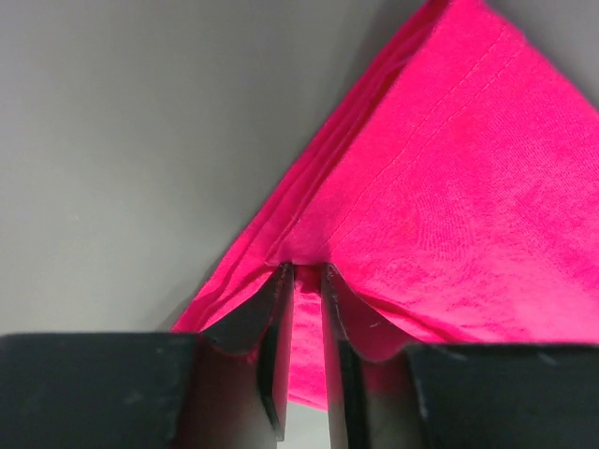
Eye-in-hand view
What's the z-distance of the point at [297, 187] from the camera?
The point at [297, 187] has a depth from the camera of 12.6 cm.
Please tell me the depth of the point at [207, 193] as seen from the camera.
The estimated depth of the point at [207, 193] from the camera is 13.0 cm.
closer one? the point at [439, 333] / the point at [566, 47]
Looking at the point at [439, 333] and the point at [566, 47], what sits nearer the lens is the point at [566, 47].
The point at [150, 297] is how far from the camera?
Relative to the camera, the point at [150, 297] sits at a depth of 17.1 cm.
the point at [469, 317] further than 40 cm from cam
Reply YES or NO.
NO.
